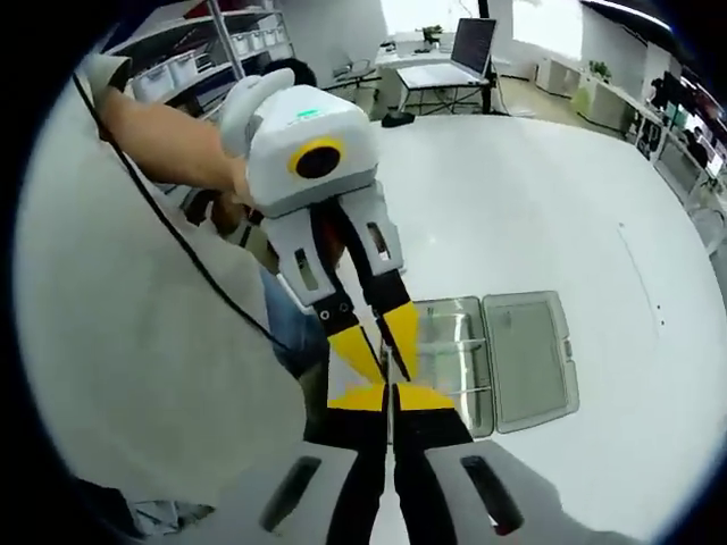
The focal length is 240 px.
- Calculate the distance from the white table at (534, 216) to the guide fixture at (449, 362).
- Somewhere around 30.4 cm.
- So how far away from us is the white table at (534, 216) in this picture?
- Depth: 36.4 cm.
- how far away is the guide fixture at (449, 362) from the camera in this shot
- I'd estimate 27.6 cm.
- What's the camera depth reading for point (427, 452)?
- Close to 5.6 cm.
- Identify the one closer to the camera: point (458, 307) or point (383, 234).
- Point (383, 234) is the nearer one.
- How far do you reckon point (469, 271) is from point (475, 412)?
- Looks like 19.4 cm.
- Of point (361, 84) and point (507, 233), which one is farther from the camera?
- Point (361, 84) is the farther one.
